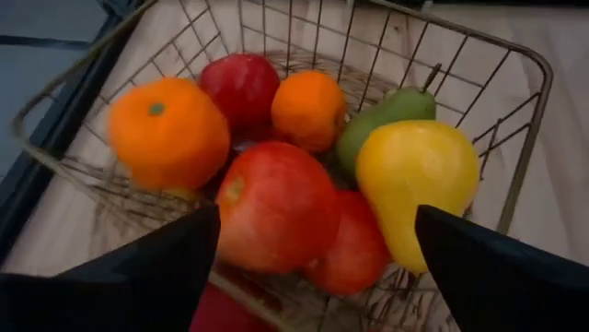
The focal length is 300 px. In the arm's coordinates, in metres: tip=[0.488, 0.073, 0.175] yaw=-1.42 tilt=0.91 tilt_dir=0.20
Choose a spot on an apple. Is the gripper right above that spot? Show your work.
Apple: pixel (275, 207)
Spot straight below the gripper: (322, 286)
Error right in the picture ≈ -0.023 m
Error up in the picture ≈ 0.023 m
Picture right, in the arm's axes = (cos(yaw), sin(yaw)) = (cos(-1.42), sin(-1.42)) = (0.150, -0.989)
Picture up, in the arm's axes = (-sin(yaw), cos(yaw)) = (0.989, 0.150)
Move = error right * picture right + error up * picture up = -0.023 * (0.150, -0.989) + 0.023 * (0.989, 0.150) = (0.019, 0.026) m
Target = tip + move = (0.488, 0.073) + (0.019, 0.026) = (0.507, 0.099) m
Length of the move = sqrt(0.019^2 + 0.026^2) = 0.032 m
Lined up (within 0.02 m)? 0.032 >= 0.02, so no
